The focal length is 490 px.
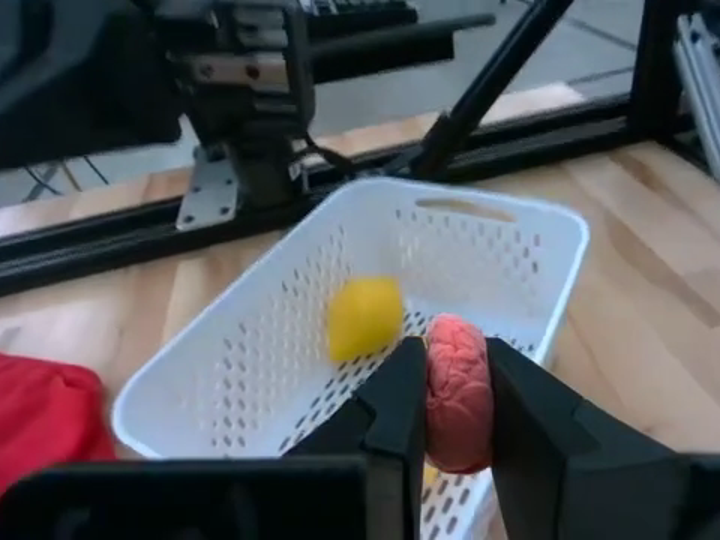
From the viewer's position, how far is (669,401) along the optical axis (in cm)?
23.9

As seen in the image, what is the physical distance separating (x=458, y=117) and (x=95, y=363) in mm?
332

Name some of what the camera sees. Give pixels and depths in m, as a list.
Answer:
- yellow lemon [366,315]: 0.282 m
- small red berry [458,393]: 0.087 m

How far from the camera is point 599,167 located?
1.388 feet

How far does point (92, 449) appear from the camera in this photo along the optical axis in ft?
0.912

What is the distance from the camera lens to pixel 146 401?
0.206m

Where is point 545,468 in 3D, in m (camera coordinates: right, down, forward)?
(0.025, 0.026, 0.062)

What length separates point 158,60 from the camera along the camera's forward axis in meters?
0.207

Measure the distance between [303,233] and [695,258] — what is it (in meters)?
0.264

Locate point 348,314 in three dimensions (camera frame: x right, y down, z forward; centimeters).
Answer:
(-0.6, 2.6, 28.4)

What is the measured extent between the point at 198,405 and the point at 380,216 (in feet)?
0.492

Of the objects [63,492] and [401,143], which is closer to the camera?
[63,492]

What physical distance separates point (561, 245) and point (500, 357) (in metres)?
0.174

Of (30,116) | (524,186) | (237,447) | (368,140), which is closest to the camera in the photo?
(30,116)

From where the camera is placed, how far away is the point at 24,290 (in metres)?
0.442

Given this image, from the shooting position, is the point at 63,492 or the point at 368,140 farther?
the point at 368,140

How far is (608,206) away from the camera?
1.232ft

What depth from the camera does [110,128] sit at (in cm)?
20.0
